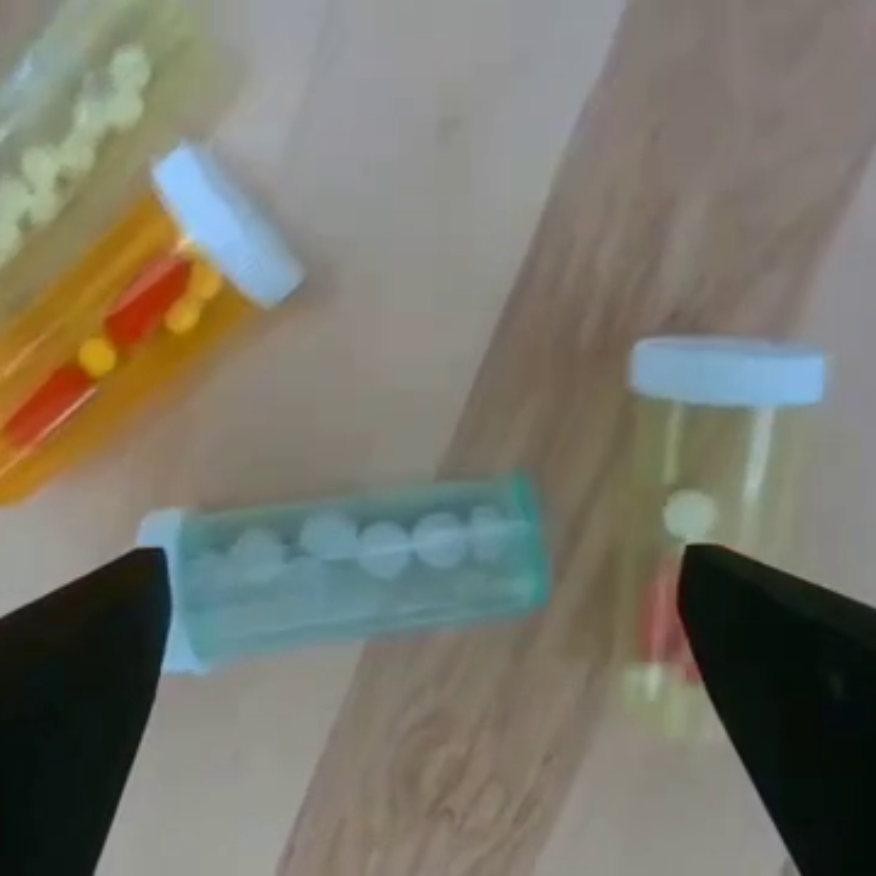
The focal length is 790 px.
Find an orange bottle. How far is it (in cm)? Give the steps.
Pixel: (173, 259)
Opposite edges: (52, 285), (147, 401)
Span in the image = √((147 − 52)² + (401 − 285)²) = 150 px
Real span ≈ 2.3 cm
Depth = focal length × real span / span in the image = 790 × 2.3 / 150 = 12.1 cm
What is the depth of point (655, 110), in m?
0.127
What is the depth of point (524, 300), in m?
0.133
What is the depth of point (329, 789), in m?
0.152
